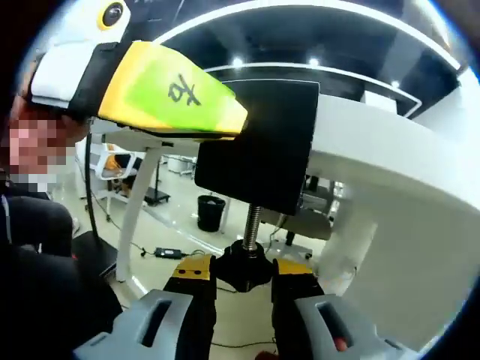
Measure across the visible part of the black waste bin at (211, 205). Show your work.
Actual size ≈ 21.2 cm
Edges: (198, 211), (221, 216)
Size in pixels = √((221 - 198)² + (216 - 211)²) = 24 px
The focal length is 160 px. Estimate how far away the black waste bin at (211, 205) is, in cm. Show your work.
Depth = focal length × actual size / size in pixels = 160 × 21.2 / 24 = 141.3 cm
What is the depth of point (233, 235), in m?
1.387
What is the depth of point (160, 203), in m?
1.688
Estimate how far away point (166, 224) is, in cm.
126.9
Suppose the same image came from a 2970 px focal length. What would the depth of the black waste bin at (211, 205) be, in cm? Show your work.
Depth = focal length × actual size / size in pixels = 2970 × 21.2 / 24 = 2623.5 cm
